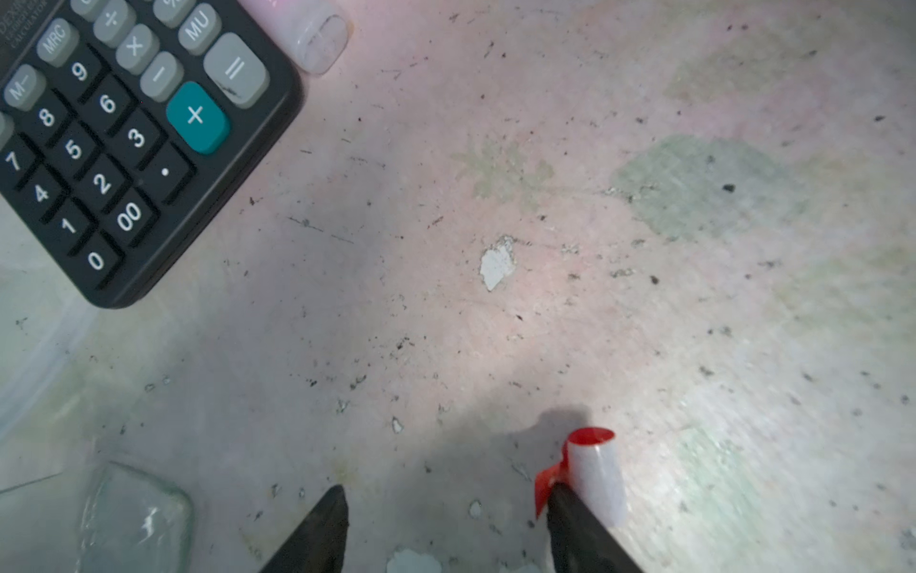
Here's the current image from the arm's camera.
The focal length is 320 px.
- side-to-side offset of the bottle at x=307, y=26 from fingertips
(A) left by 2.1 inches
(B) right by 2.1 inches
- A
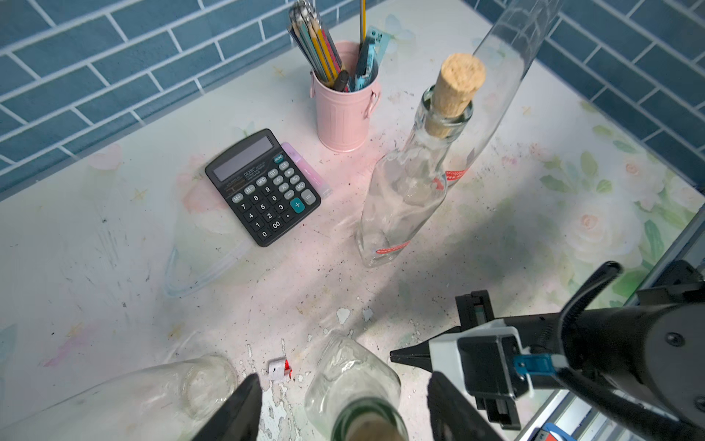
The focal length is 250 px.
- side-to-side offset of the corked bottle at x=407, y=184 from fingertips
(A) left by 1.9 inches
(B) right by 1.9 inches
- B
